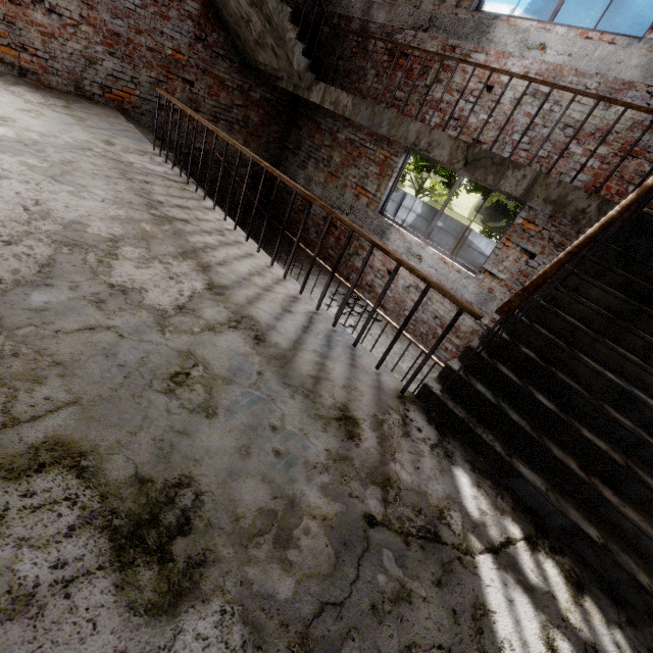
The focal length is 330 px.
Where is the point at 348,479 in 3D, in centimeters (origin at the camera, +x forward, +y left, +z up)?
(168, -11, -78)

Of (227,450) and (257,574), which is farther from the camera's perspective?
(227,450)

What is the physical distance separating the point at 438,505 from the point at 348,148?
7.58 meters

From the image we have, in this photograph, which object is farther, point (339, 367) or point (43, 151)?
point (43, 151)

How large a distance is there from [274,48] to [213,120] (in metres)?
2.43

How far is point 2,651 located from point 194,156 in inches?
339

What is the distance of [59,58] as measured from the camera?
17.7 ft

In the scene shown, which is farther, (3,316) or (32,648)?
(3,316)

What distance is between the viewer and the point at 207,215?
3.74 metres

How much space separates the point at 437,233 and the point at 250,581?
24.3 m

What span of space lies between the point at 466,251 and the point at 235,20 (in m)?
19.0

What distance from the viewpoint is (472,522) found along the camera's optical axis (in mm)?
1756

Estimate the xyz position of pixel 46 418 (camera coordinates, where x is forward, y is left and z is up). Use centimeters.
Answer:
(136, 117, -38)

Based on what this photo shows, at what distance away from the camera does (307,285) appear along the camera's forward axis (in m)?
7.22

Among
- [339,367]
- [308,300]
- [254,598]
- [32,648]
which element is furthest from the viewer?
[308,300]

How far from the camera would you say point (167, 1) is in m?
5.77

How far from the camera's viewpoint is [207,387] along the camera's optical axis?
1.81 m

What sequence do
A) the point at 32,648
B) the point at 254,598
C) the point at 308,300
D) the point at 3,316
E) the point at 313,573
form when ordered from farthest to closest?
1. the point at 308,300
2. the point at 3,316
3. the point at 313,573
4. the point at 254,598
5. the point at 32,648

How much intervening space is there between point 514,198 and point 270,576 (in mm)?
6154

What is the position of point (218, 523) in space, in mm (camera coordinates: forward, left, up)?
(1293, 426, -782)

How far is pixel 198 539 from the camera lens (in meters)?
1.23

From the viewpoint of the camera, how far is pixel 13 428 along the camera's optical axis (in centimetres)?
129

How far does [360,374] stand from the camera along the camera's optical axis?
95.6 inches
